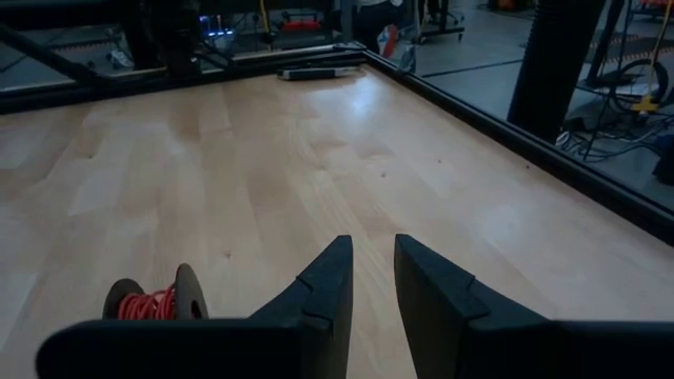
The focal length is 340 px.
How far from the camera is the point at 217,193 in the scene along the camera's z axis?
0.354m

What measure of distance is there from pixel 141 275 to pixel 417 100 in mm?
448

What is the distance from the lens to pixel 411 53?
0.649 meters

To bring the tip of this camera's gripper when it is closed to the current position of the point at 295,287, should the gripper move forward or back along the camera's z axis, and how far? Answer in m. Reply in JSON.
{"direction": "back", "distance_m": 0.040}

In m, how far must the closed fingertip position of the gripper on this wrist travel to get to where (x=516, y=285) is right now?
0.187

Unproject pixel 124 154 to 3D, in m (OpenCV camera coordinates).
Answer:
(-0.276, -0.048, 0.434)

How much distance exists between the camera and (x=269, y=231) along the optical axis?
0.996ft

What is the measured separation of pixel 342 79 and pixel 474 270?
1.577ft

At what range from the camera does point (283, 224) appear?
31.0 centimetres

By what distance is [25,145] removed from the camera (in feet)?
1.522

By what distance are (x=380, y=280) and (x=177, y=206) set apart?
0.216 meters

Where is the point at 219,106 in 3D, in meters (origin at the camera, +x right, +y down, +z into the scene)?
(-0.197, -0.139, 0.555)

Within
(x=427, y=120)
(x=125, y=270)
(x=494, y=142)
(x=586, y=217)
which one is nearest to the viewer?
(x=125, y=270)

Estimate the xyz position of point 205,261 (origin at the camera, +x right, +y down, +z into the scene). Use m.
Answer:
(-0.109, 0.057, 0.276)

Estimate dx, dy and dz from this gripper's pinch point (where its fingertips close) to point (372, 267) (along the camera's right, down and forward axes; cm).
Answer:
(1.4, 4.0, 15.6)

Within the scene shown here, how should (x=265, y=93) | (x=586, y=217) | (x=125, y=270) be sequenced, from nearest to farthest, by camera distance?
(x=125, y=270)
(x=586, y=217)
(x=265, y=93)

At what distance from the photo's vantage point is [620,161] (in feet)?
6.179

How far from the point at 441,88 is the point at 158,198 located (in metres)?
0.424

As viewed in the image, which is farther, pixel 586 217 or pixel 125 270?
pixel 586 217

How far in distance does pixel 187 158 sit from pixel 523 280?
14.92 inches

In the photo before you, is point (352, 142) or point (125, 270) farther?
point (352, 142)

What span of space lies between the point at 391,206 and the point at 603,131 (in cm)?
244.9

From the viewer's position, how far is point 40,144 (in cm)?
46.5

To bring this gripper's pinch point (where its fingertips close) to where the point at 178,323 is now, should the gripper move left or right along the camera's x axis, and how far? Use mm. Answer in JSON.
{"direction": "left", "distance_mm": 27}

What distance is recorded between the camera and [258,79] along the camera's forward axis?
66.4cm

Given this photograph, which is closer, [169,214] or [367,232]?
[367,232]

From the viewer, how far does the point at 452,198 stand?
333 mm
